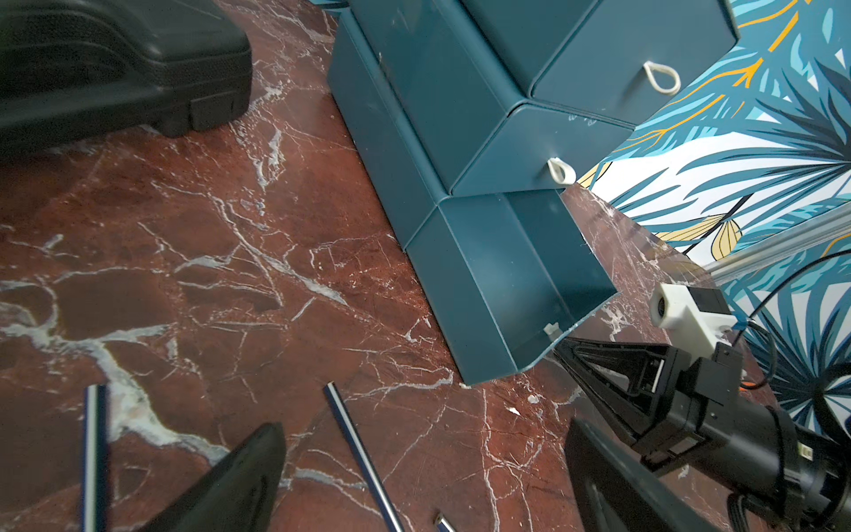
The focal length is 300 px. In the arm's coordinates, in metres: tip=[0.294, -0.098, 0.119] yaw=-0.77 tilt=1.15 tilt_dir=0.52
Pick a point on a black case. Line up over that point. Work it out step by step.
Black case: at (107, 65)
Where the gripper would land: (327, 456)
Gap right in the picture ~ -0.172 m
Gap up in the picture ~ 0.177 m
Picture right, in the arm's axes = (cos(yaw), sin(yaw)) = (cos(-0.77), sin(-0.77)) = (0.718, -0.696)
Picture up, in the arm's axes = (-sin(yaw), cos(yaw)) = (0.696, 0.718)
Move = gap right * picture right + gap up * picture up = -0.172 * (0.718, -0.696) + 0.177 * (0.696, 0.718) = (0.000, 0.247) m
New position = tip + move = (0.294, -0.098) + (0.000, 0.247) = (0.294, 0.149) m
Distance to move = sqrt(0.000**2 + 0.247**2) = 0.247 m
Already lined up (within 0.02 m)? 0.247 >= 0.02, so no
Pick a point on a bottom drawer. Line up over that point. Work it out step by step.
Bottom drawer: at (512, 274)
Where the gripper would land: (327, 456)
Gap right in the picture ~ 0.167 m
Gap up in the picture ~ 0.164 m
Picture right, in the arm's axes = (cos(yaw), sin(yaw)) = (cos(-0.77), sin(-0.77)) = (0.718, -0.696)
Picture up, in the arm's axes = (-sin(yaw), cos(yaw)) = (0.696, 0.718)
Move = gap right * picture right + gap up * picture up = 0.167 * (0.718, -0.696) + 0.164 * (0.696, 0.718) = (0.234, 0.002) m
New position = tip + move = (0.294, -0.098) + (0.234, 0.002) = (0.528, -0.096) m
Distance to move = sqrt(0.234**2 + 0.002**2) = 0.234 m
Already lined up (within 0.02 m)? 0.234 >= 0.02, so no
